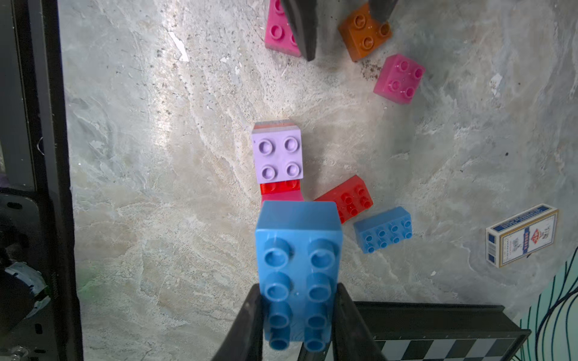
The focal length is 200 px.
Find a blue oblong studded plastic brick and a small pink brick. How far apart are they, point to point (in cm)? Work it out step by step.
Blue oblong studded plastic brick: at (298, 232), depth ≈ 7.6 cm
Small pink brick: at (402, 73), depth ≈ 18.2 cm
Offset in the image plane ≈ 14.3 cm
Depth offset = 18.2 − 7.6 = 10.6 cm
Distance = √(offset in the image plane² + depth offset²) = √(14.3² + 10.6²) = 17.8 cm
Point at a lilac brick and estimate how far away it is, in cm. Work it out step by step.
Pixel: (278, 155)
Opposite edges: (253, 153), (301, 149)
Apparent span = √((301 − 253)² + (153 − 149)²) = 48 px
Actual span ≈ 3.5 cm
Depth = focal length × actual span / apparent span = 200 × 3.5 / 48 = 14.6 cm
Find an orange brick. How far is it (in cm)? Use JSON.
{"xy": [364, 33], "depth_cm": 16.8}
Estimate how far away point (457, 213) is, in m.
0.269
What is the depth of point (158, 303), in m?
0.263
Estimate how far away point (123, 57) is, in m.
0.168
